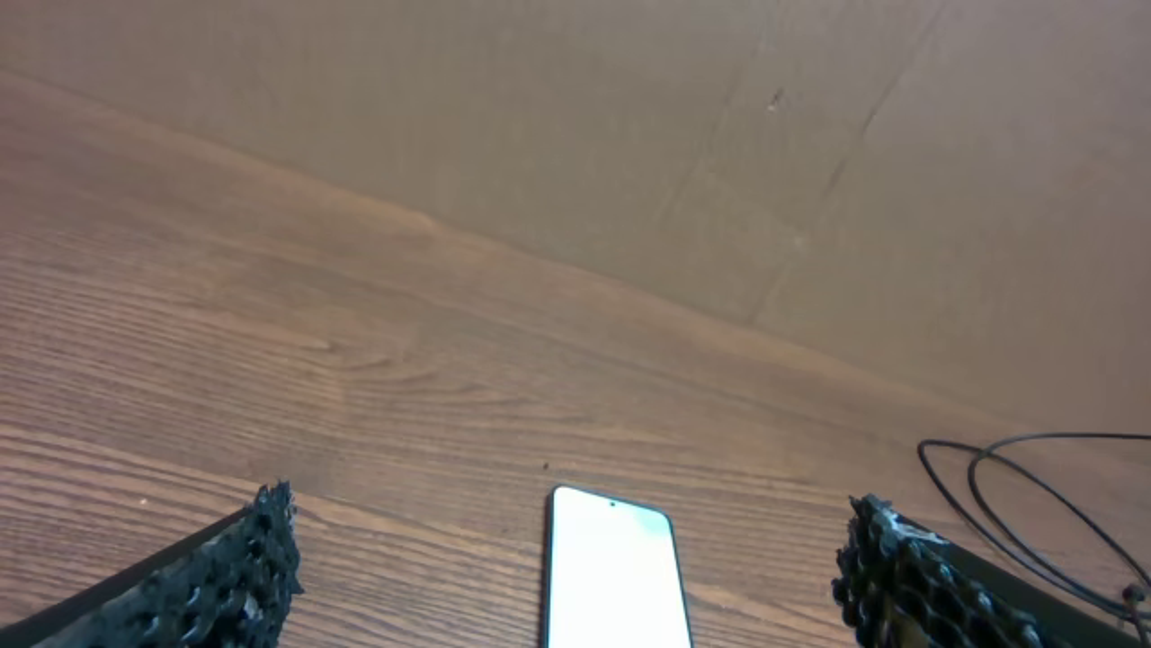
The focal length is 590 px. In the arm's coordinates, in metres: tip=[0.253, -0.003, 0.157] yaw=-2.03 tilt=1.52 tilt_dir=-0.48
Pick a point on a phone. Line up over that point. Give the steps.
Phone: pixel (617, 605)
Where the gripper would land: below the image
Offset right in the image ≈ 0.088 m
Offset up in the image ≈ 0.115 m
Image right, in the arm's axes = (cos(yaw), sin(yaw)) = (cos(-2.03), sin(-2.03)) = (-0.443, -0.896)
Image up, in the arm's axes = (-sin(yaw), cos(yaw)) = (0.896, -0.443)
Move = offset right × image right + offset up × image up = 0.088 × (-0.443, -0.896) + 0.115 × (0.896, -0.443) = (0.064, -0.130) m
New position = tip + move = (0.253, -0.003) + (0.064, -0.130) = (0.317, -0.133) m
Distance to move = √(0.064² + (-0.130)²) = 0.145 m
Already lined up (within 0.02 m)? 0.145 ≥ 0.02, so no
